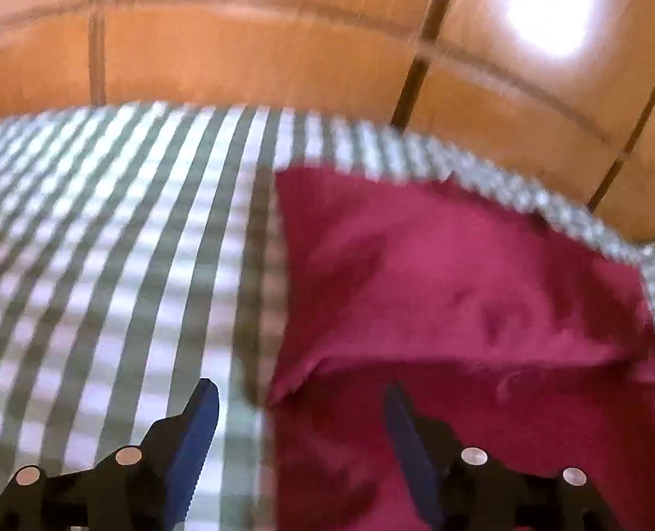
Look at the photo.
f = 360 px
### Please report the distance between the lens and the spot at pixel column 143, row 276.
Approximately 7.5 inches

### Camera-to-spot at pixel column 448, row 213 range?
Approximately 10.0 inches

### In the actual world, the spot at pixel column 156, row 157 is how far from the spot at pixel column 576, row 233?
Approximately 18.9 inches

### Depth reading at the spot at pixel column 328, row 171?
Approximately 10.6 inches

